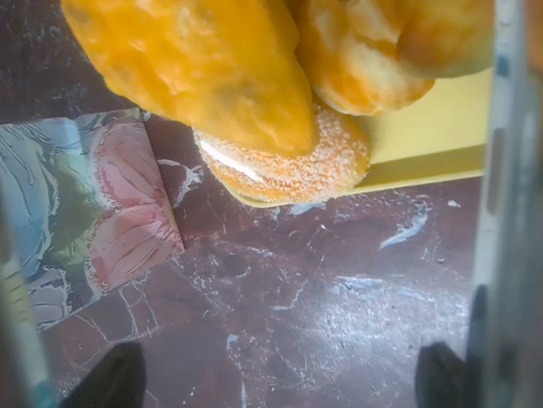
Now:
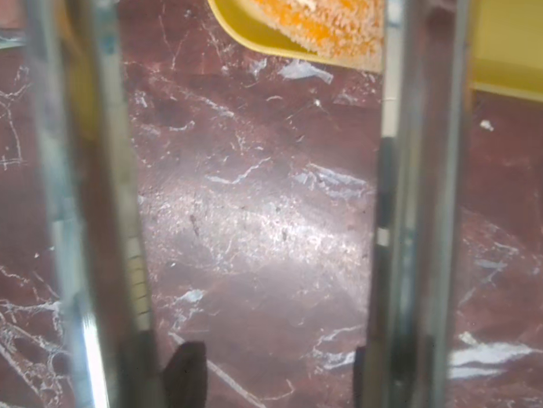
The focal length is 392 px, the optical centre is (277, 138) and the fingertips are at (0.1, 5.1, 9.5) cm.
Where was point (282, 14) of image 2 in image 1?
[248, 191]
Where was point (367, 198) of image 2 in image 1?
[390, 293]
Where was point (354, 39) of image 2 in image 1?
[300, 188]
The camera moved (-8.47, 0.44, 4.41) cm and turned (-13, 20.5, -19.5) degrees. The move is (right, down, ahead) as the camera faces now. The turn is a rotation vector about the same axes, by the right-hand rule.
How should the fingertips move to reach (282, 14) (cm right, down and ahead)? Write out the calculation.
Same point in image 1: (248, 191)
Lens distortion: small
Corrected for the turn = (248, 191) rotated by (13, -20.5, 19.5) degrees = (96, 63)
Disparity in x = 96 − 282 = -186 px
Pixels from centre = 96 − 277 = -181 px
Depth = (focal length × move right − pixels from centre × move ahead) ÷ disparity = (392 × (-8.47) − (-181) × 4.41) ÷ (-186) = (-3320.24 − (-798.21)) ÷ (-186) = -2522.03 ÷ (-186) = 13.6 cm
Right of the camera ≈ 0.2 cm
Down from the camera ≈ -4.0 cm
From the fingertips = (right, down, depth) − fingertips = (0.2, -4.0, 13.6) − (0.1, 5.1, 9.5) = (0.1, -9.1, 4.1) cm
Would the fingertips close on that exact spot? no
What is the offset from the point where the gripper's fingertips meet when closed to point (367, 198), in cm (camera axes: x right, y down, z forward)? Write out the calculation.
Same point in image 1: (390, 293)
Lens distortion: small
Corrected for the turn = (390, 293) rotated by (13, -20.5, 19.5) degrees = (207, 199)
Disparity in x = 207 − 367 = -160 px
Pixels from centre = 207 − 277 = -70 px
Depth = (focal length × move right − pixels from centre × move ahead) ÷ disparity = (392 × (-8.47) − (-70) × 4.41) ÷ (-160) = (-3320.24 − (-308.7)) ÷ (-160) = -3011.54 ÷ (-160) = 18.8 cm
Right of the camera ≈ 4.3 cm
Down from the camera ≈ 2.7 cm
From the fingertips = (right, down, depth) − fingertips = (4.3, 2.7, 18.8) − (0.1, 5.1, 9.5) = (4.2, -2.4, 9.3) cm
Would the fingertips close on that exact spot? no
